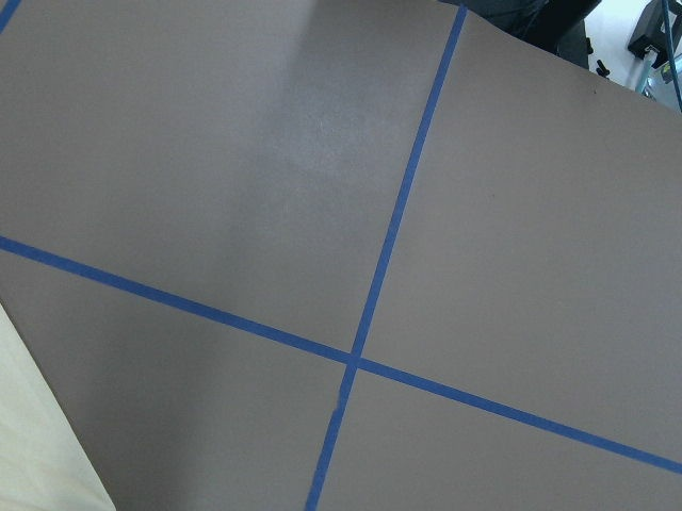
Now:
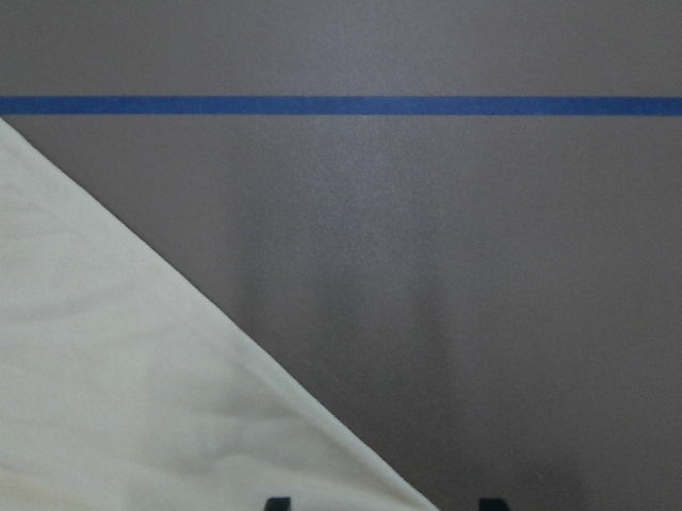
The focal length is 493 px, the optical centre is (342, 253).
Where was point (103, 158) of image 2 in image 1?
[16, 283]
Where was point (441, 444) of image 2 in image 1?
[129, 477]
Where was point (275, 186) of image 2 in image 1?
[101, 329]
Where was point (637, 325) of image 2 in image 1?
[240, 449]
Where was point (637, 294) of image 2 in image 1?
[247, 435]
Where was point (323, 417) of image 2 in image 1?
[81, 452]
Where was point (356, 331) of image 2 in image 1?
[112, 416]
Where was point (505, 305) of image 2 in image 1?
[186, 423]
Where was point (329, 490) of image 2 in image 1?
[71, 484]
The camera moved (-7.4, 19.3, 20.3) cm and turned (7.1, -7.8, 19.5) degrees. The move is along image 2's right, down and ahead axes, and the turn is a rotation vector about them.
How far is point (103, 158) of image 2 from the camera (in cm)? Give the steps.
Same point in image 1: (16, 283)
Lens distortion: small
Without the rotation = (16, 283) rotated by (-7.1, 7.8, -19.5) degrees = (133, 432)
Disparity in y = 432 − 158 = 274 px
Pixels from centre = 432 − 253 = 179 px
Depth = (focal length × move down − pixels from centre × move ahead) ÷ disparity = (493 × 19.3 − 179 × 20.3) ÷ 274 = (9514.9 − 3633.7) ÷ 274 = 5881.2 ÷ 274 = 21.5 cm
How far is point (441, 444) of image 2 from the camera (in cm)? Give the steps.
Same point in image 1: (129, 477)
Lens distortion: small
Without the rotation = (129, 477) rotated by (-7.1, 7.8, -19.5) degrees = (290, 595)
Disparity in x = 290 − 441 = -151 px
Pixels from centre = 290 − 342 = -52 px
Depth = (focal length × move right − pixels from centre × move ahead) ÷ disparity = (493 × (-7.4) − (-52) × 20.3) ÷ (-151) = (-3648.2 − (-1055.6)) ÷ (-151) = -2592.6 ÷ (-151) = 17.2 cm
